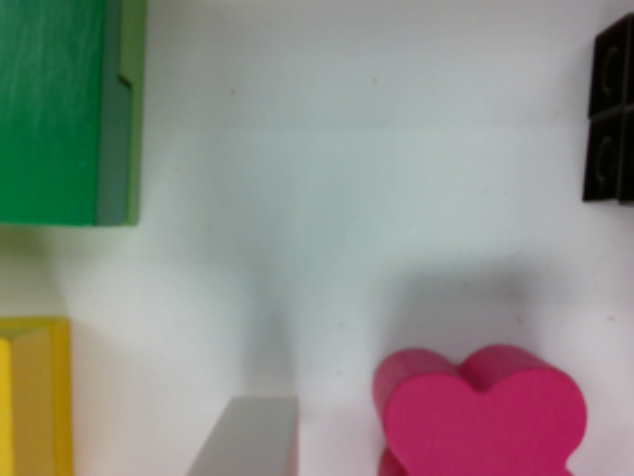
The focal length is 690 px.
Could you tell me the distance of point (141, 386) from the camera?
16.1cm

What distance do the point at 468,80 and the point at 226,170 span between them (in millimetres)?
59

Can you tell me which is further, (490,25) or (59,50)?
(490,25)

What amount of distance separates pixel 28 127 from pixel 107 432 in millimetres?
72

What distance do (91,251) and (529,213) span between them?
3.98 inches

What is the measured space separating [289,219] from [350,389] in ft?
0.14

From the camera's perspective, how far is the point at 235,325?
0.16 meters

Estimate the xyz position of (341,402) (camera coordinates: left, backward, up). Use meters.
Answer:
(-0.006, -0.161, -0.038)

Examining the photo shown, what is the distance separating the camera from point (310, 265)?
16.0 centimetres

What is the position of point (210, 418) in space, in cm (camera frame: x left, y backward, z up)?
(2.4, -16.1, -4.2)

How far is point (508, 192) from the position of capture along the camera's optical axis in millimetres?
159

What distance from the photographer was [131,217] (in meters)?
0.16

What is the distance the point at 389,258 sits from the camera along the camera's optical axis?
0.16 meters

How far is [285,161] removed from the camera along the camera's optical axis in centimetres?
16.0

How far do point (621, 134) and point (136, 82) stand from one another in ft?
0.34

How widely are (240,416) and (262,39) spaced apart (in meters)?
0.08

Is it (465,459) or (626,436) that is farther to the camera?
(626,436)

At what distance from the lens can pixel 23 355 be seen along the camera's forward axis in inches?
5.42

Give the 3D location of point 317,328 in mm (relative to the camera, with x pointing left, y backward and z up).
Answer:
(0, -160, -21)

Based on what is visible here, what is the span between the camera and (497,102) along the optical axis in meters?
0.16
